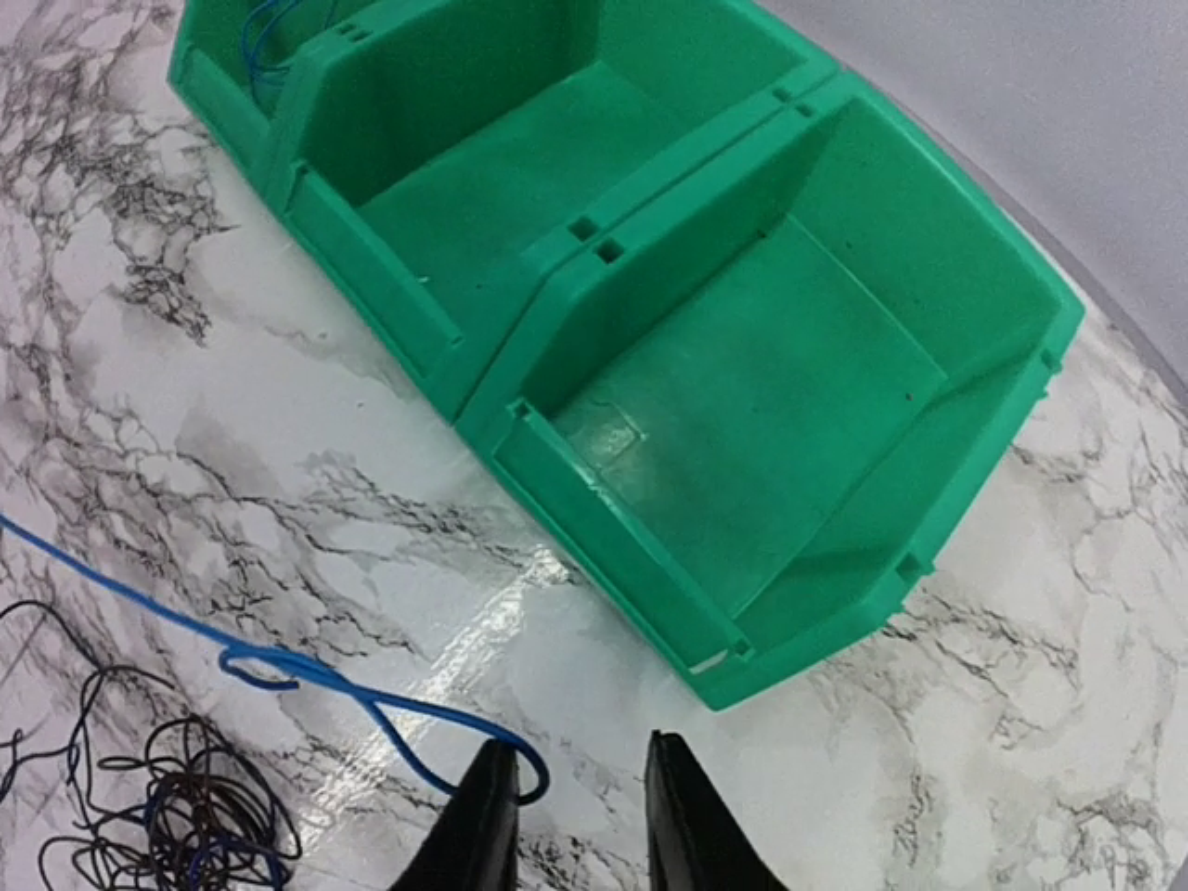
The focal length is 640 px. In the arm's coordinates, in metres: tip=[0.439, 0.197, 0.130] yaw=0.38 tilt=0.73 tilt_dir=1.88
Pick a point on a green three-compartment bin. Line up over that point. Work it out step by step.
Green three-compartment bin: at (728, 323)
Where the gripper would land: (560, 689)
Error right in the picture ≈ 0.065 m
Error up in the picture ≈ 0.133 m
Picture right, in the arm's axes = (cos(yaw), sin(yaw)) = (cos(0.38), sin(0.38)) = (0.929, 0.371)
Picture up, in the arm's axes = (-sin(yaw), cos(yaw)) = (-0.371, 0.929)
Move = error right × picture right + error up × picture up = 0.065 × (0.929, 0.371) + 0.133 × (-0.371, 0.929) = (0.011, 0.148) m
Target = tip + move = (0.439, 0.197) + (0.011, 0.148) = (0.450, 0.345) m
Distance to move = √(0.011² + 0.148²) = 0.148 m
Already lined up (within 0.02 m)? 0.148 ≥ 0.02, so no
